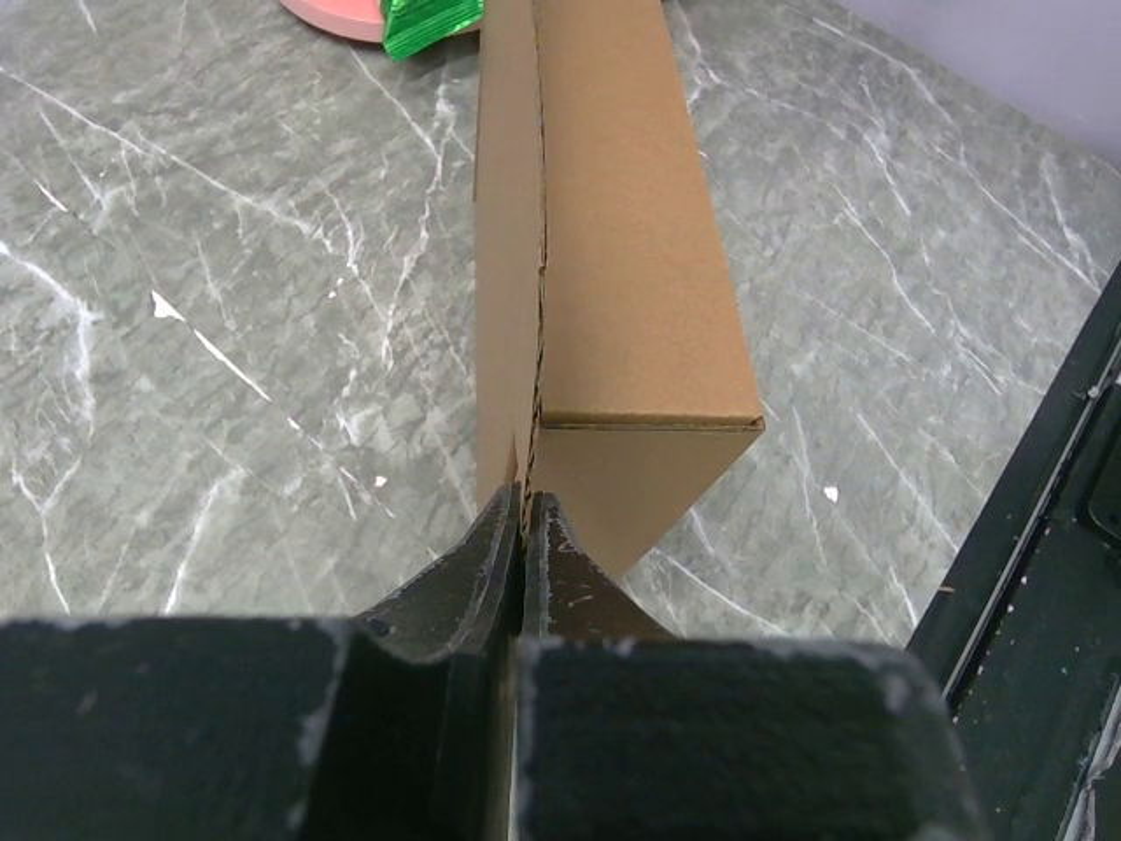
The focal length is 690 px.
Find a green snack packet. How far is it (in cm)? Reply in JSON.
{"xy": [417, 25], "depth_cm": 44.4}
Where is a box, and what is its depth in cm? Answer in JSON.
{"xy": [620, 402], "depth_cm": 17.4}
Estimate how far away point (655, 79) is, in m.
0.238
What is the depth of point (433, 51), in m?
0.506
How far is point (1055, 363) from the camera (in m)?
0.446
